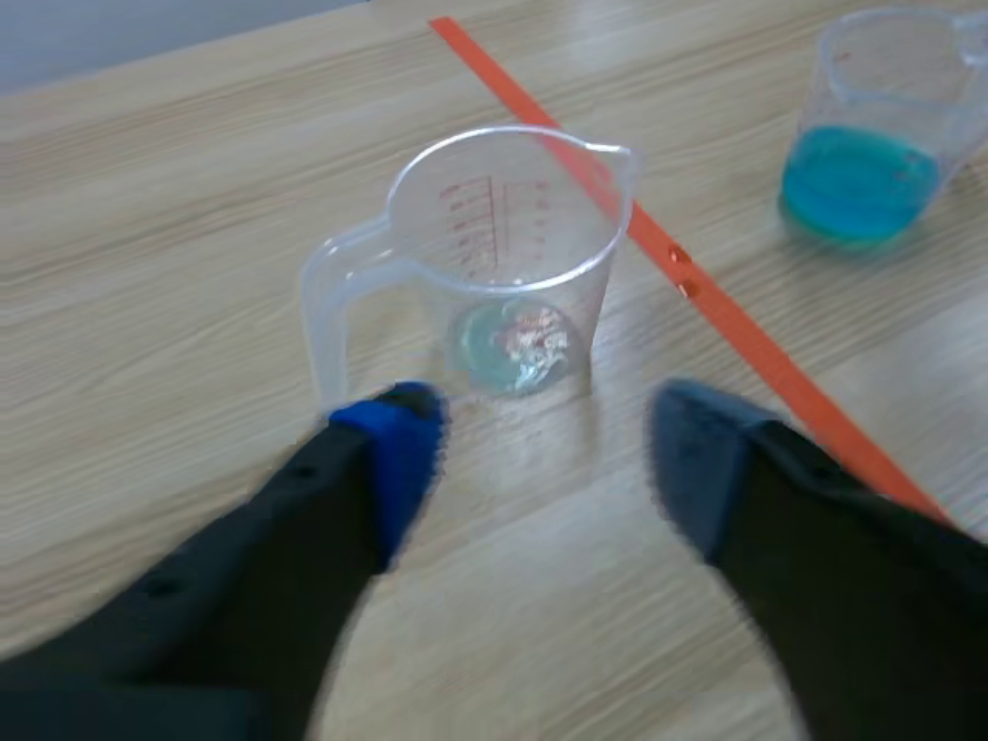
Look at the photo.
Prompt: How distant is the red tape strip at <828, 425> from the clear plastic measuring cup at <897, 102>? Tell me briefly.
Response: Around 0.144 meters, point to point.

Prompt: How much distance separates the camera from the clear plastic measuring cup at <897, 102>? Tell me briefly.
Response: Roughly 0.261 meters from the viewpoint.

